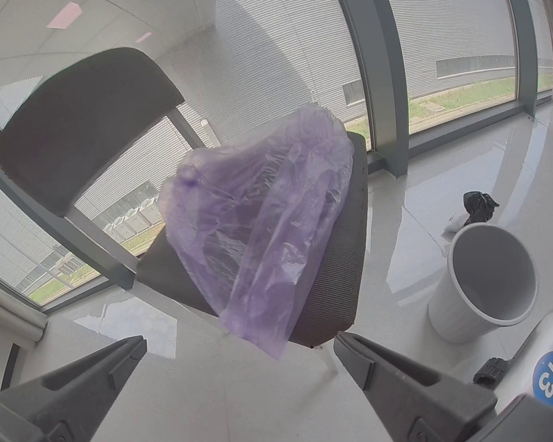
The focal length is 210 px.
<question>How far into the scene is the surface at (163, 147), counting from the camera? (Unit: centimeters) Number only.</question>
<answer>70.2</answer>
<question>Distance, the surface at (162, 356) to the surface at (330, 330)? (Unit: centimeters) Number only.</question>
<answer>76.7</answer>
<question>How far is the surface at (104, 329) from me, looking through this camera? (Unit: centimeters) Number only.</question>
<answer>76.6</answer>
